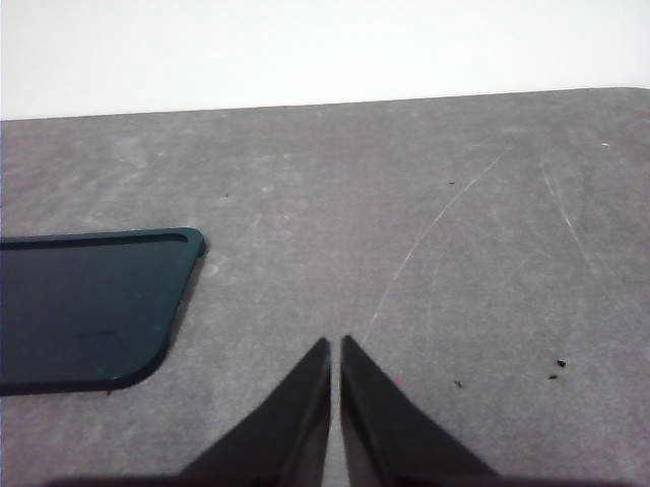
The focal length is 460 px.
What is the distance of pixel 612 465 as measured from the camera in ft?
0.696

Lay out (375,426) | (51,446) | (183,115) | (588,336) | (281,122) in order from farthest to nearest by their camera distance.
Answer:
1. (183,115)
2. (281,122)
3. (588,336)
4. (51,446)
5. (375,426)

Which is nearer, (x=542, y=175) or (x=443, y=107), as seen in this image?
(x=542, y=175)

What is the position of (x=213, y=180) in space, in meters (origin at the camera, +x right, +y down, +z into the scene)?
(-0.127, -0.066, 0.487)

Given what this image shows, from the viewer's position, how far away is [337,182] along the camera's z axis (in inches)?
18.60

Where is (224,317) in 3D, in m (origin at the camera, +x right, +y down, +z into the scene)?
(-0.073, 0.050, 0.308)

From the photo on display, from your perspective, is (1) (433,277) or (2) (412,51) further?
(2) (412,51)

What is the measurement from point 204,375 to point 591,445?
0.673ft

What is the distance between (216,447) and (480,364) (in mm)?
221

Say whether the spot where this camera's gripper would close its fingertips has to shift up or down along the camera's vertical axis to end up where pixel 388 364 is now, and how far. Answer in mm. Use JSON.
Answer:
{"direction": "down", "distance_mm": 42}

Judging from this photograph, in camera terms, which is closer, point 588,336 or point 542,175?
point 588,336

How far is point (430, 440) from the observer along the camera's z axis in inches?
2.91

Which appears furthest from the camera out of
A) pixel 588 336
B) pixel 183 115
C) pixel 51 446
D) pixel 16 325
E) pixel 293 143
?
pixel 183 115

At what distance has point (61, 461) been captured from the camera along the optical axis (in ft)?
0.738

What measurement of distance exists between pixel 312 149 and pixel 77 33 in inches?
14.67

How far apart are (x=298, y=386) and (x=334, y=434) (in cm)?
15.3

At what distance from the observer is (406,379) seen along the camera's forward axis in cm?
25.8

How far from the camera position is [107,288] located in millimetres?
333

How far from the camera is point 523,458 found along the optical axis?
21.7 centimetres

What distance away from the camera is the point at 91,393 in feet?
0.853

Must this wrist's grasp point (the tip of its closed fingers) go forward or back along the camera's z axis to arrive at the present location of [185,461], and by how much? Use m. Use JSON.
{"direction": "forward", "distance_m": 0.100}

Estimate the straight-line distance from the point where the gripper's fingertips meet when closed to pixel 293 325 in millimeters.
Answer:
179

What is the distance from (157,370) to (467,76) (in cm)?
59.6

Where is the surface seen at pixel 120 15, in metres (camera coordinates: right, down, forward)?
(-0.284, -0.303, 0.614)

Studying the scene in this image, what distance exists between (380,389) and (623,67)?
30.46 inches

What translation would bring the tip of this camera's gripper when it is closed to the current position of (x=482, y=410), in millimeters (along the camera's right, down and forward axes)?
(77, 58, 117)

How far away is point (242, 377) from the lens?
264 millimetres
